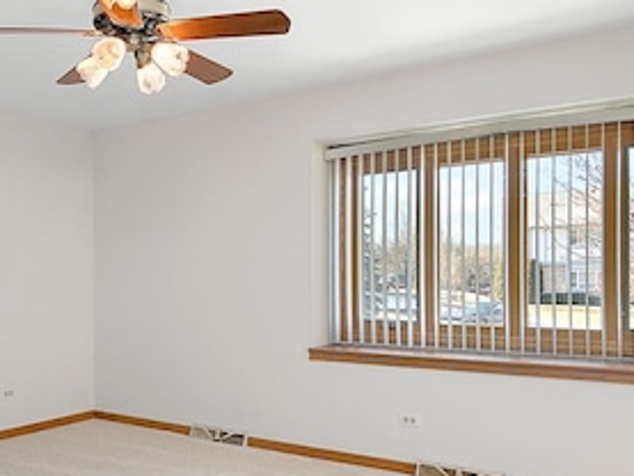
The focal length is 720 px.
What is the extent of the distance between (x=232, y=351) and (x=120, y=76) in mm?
2173

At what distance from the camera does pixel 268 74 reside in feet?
15.4

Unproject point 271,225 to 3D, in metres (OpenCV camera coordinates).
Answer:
(-0.36, -0.09, 5.26)

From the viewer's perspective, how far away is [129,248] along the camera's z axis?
584 cm

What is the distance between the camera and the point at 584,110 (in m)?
4.43

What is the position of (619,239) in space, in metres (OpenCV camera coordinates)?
(1.58, 0.02, 4.35)

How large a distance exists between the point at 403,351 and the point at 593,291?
116 centimetres

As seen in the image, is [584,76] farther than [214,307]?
No

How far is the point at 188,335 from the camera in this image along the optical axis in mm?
5545

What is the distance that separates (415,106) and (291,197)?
102 centimetres

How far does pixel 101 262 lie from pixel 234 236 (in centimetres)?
138

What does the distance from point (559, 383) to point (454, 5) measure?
2.13 meters

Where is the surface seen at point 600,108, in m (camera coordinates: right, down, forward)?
(1.48, -0.69, 4.38)

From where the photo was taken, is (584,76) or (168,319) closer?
(584,76)

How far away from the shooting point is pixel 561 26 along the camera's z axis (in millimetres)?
4165

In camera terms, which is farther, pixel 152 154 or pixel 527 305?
pixel 152 154

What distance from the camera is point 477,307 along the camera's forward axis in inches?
188

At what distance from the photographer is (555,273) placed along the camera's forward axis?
4.53 metres

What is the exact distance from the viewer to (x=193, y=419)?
5466mm

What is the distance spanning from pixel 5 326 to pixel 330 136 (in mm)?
2806

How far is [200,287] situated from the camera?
5.52m
